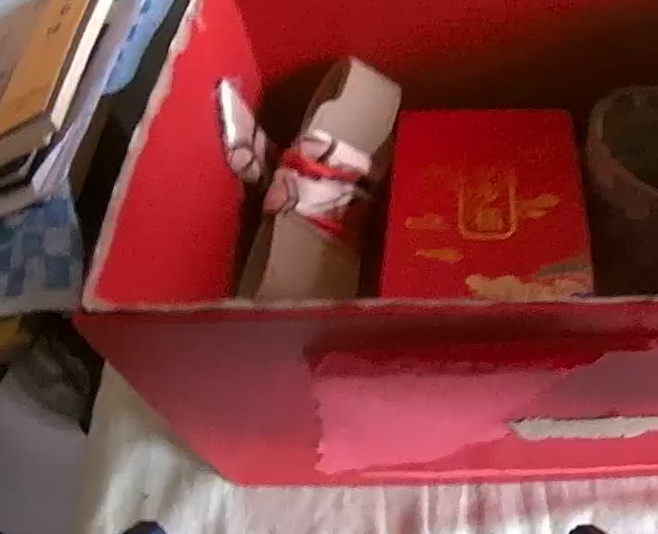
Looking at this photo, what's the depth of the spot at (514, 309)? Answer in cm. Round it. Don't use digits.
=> twelve centimetres
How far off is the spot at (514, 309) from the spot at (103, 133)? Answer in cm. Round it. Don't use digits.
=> forty-two centimetres
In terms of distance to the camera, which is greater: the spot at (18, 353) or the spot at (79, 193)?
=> the spot at (79, 193)
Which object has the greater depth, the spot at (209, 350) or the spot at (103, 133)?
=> the spot at (103, 133)
